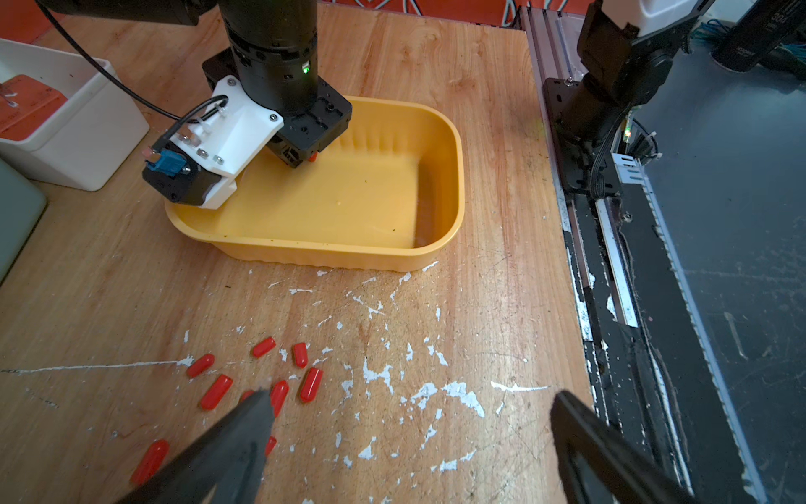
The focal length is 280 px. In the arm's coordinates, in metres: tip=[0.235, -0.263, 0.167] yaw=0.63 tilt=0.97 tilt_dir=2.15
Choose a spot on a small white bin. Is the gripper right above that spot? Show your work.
Small white bin: pixel (79, 145)
Spot straight below the gripper: (396, 407)
Error right in the image ≈ -0.299 m
Error up in the image ≈ 0.202 m
Image right, in the arm's axes = (cos(yaw), sin(yaw)) = (cos(0.63), sin(0.63)) = (0.808, 0.589)
Image up, in the arm's axes = (-sin(yaw), cos(yaw)) = (-0.589, 0.808)
Move = error right · image right + error up · image up = -0.299 · (0.808, 0.589) + 0.202 · (-0.589, 0.808) = (-0.361, -0.013) m
New position = tip + move = (0.235, -0.263) + (-0.361, -0.013) = (-0.126, -0.276) m
Length of the move = √((-0.361)² + (-0.013)²) = 0.361 m
Lined up (within 0.02 m)? 0.361 ≥ 0.02, so no
